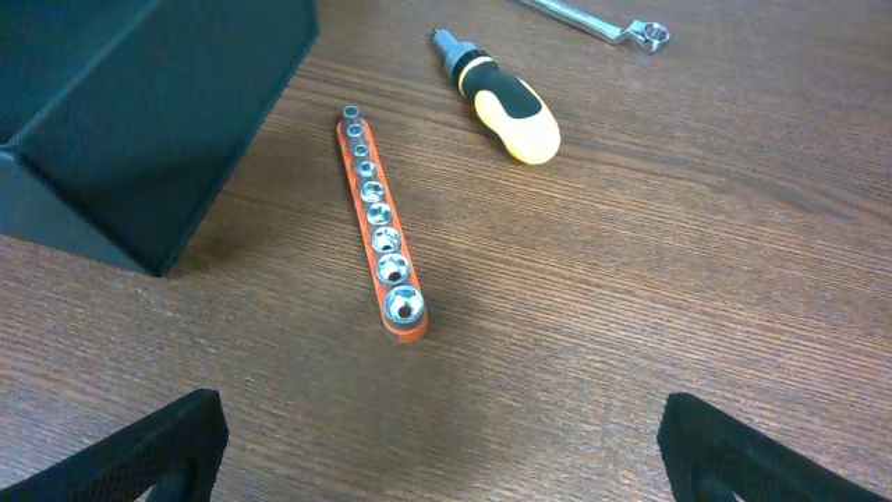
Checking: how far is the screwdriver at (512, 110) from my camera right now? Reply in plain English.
The range from the camera to the screwdriver at (512, 110) is 8.6 in.
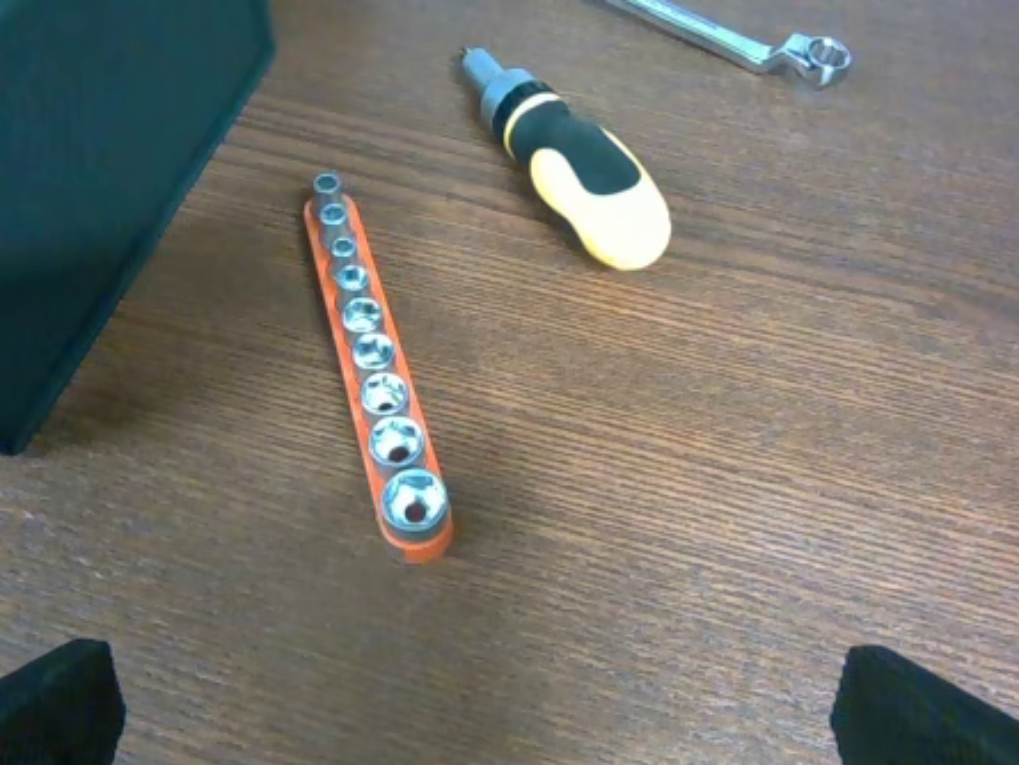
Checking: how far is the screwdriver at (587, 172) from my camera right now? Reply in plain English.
The range from the camera to the screwdriver at (587, 172) is 8.6 in.
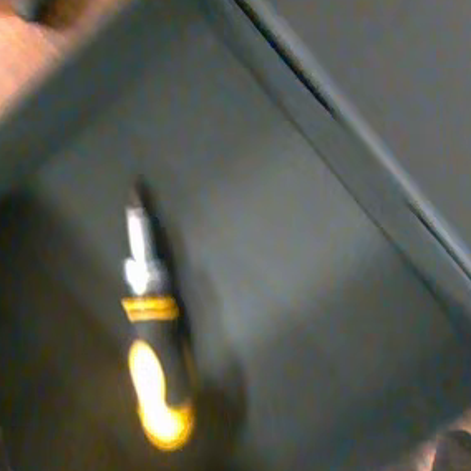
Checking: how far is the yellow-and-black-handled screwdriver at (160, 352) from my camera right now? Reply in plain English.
The range from the camera to the yellow-and-black-handled screwdriver at (160, 352) is 9.7 in.
